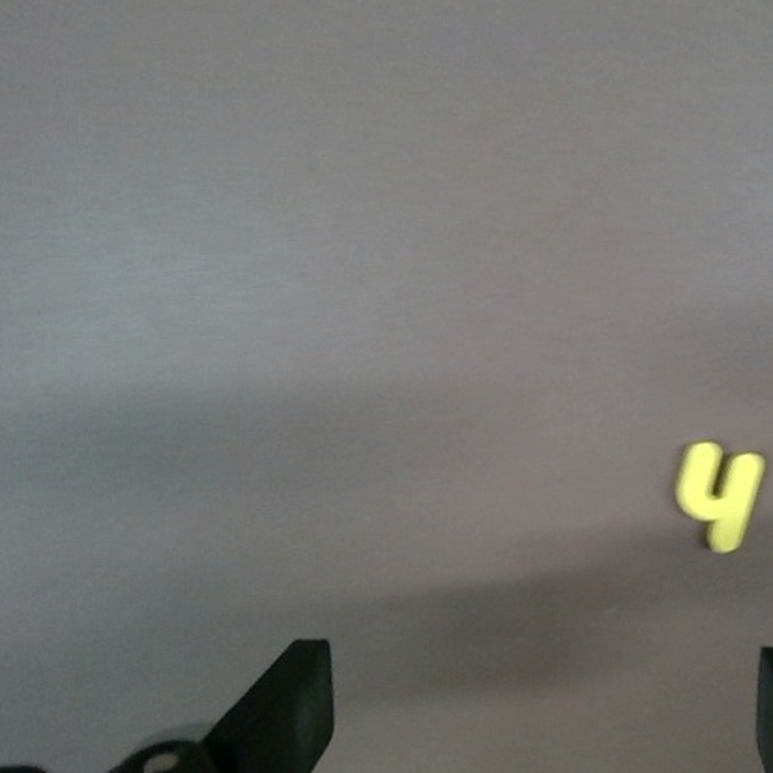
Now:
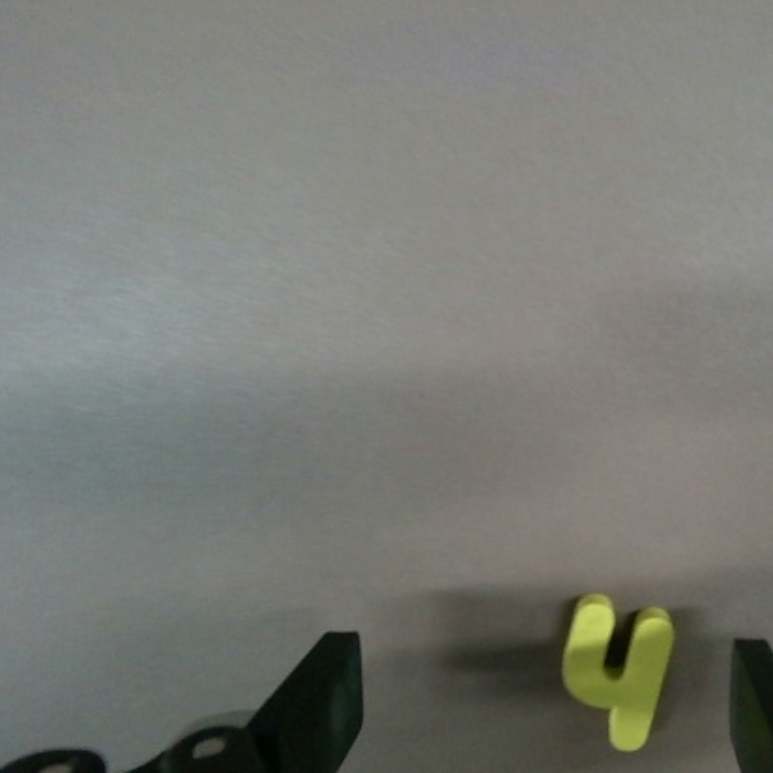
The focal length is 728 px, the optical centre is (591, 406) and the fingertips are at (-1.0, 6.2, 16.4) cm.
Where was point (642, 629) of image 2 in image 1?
[734, 463]
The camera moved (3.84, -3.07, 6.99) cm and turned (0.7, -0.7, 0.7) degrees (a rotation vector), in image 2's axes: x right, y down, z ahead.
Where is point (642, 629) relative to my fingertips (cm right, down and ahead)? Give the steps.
Same point in image 1: (734, 463)
Lens distortion: small
Corrected for the turn = (734, 463) rotated by (-0.7, 0.7, -0.7) degrees = (744, 470)
Shift in y = 470 - 629 = -159 px
Pixels from centre = 470 - 406 = 64 px
Depth = (focal length × move down - pixels from centre × move ahead) / shift = (728 × (-3.07) - 64 × 6.99) / (-159) = (-2234.96 - 447.36) / (-159) = -2682.32 / (-159) = 16.9 cm
Right of the camera = (x - centre x) × depth / focal length = (642 - 591) × 16.9 / 728 = 1.2 cm
Down from the camera = (y - centre y) × depth / focal length = (629 - 406) × 16.9 / 728 = 5.2 cm
Offset = (right, down, depth) - fingertips = (1.2, 5.2, 16.9) - (-1.0, 6.2, 16.4) = (2.2, -1.0, 0.5) cm
Between the fingers? maybe
